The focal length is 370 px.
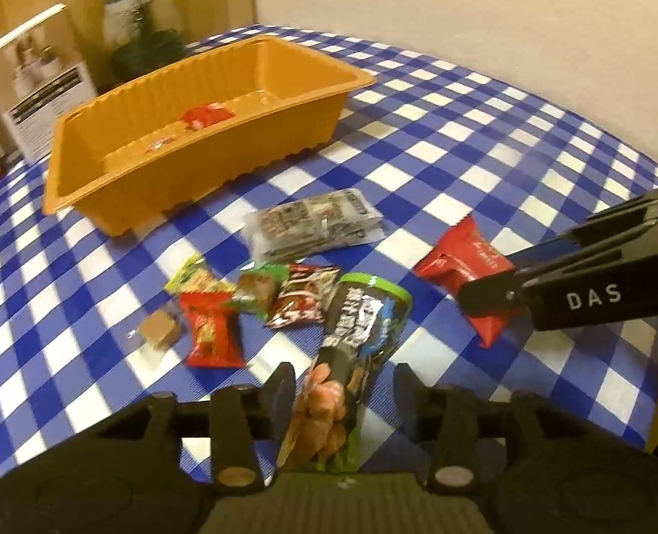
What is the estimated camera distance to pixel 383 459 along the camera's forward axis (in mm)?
156

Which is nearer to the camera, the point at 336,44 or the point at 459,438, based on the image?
the point at 459,438

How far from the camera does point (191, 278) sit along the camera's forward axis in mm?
221

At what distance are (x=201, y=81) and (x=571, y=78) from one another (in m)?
0.455

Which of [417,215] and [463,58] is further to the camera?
[463,58]

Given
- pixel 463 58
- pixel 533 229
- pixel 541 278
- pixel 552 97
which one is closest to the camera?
pixel 541 278

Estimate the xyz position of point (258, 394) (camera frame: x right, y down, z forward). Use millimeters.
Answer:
(-20, 36, 99)

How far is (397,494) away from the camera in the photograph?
54 mm

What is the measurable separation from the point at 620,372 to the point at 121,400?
298mm

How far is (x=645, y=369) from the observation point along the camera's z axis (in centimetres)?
16.4

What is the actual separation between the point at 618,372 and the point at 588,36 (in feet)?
1.297

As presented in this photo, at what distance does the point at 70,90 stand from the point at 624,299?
57.8 cm

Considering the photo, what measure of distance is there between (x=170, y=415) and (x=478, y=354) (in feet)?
0.531

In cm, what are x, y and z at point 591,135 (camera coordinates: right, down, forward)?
(31.3, -16.3, 34.3)

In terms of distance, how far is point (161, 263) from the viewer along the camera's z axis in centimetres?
24.5

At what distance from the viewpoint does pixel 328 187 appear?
0.284 metres

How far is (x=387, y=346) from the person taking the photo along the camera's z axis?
0.174m

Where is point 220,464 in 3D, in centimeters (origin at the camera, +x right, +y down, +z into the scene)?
(-2.2, 3.8, 6.3)

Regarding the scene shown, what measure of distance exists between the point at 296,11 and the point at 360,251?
599 mm

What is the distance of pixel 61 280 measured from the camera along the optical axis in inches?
9.47

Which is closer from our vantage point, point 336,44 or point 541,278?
point 541,278

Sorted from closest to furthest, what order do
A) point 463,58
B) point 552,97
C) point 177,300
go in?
point 177,300, point 552,97, point 463,58

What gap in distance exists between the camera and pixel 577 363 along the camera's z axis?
175mm
